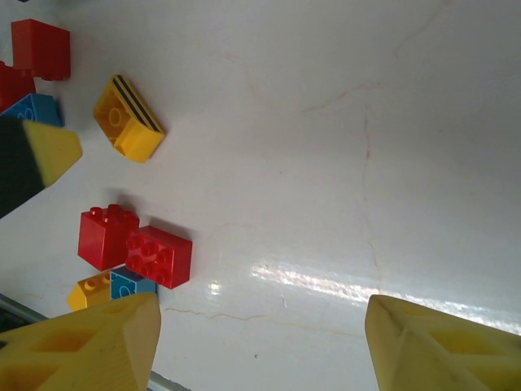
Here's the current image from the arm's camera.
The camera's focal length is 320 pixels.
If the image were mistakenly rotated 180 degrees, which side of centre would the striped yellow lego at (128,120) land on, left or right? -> right
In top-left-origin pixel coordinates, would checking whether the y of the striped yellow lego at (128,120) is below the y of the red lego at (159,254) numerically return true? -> yes
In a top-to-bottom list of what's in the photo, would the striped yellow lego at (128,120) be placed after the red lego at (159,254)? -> no
